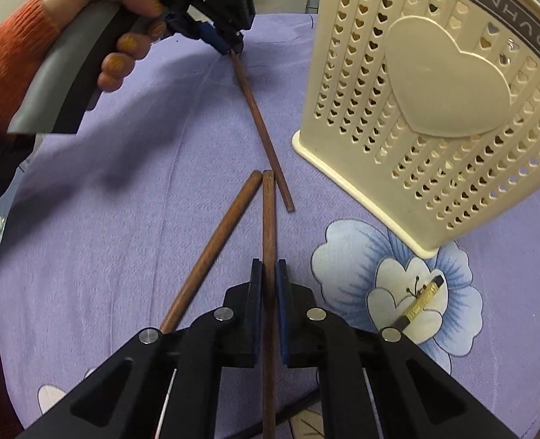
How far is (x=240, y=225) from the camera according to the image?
5.55 inches

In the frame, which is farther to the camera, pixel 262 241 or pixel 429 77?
pixel 262 241

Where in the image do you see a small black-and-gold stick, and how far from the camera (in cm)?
(421, 300), 12.8 cm

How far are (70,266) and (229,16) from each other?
21.7 centimetres

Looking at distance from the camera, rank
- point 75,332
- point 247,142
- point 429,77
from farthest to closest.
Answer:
1. point 247,142
2. point 75,332
3. point 429,77

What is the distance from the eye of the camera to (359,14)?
2.68 inches

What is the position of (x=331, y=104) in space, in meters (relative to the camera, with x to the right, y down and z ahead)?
(0.034, -0.062, 0.120)

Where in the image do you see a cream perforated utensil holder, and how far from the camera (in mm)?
[445, 106], 71 mm

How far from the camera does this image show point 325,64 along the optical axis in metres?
0.103

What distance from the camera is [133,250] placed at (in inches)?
5.00

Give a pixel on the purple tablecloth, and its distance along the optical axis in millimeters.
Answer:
[108,194], 140 millimeters

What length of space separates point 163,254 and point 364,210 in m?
0.128

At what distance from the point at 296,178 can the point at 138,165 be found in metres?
0.110

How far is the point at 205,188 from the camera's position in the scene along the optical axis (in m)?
0.148

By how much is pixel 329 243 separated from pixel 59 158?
22.8 centimetres

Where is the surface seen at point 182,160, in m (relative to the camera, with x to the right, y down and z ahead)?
(-0.060, -0.039, 0.155)

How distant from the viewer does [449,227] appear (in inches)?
4.39

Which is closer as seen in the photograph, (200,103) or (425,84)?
(425,84)

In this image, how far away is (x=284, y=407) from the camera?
0.330 ft

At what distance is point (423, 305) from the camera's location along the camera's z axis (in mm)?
127
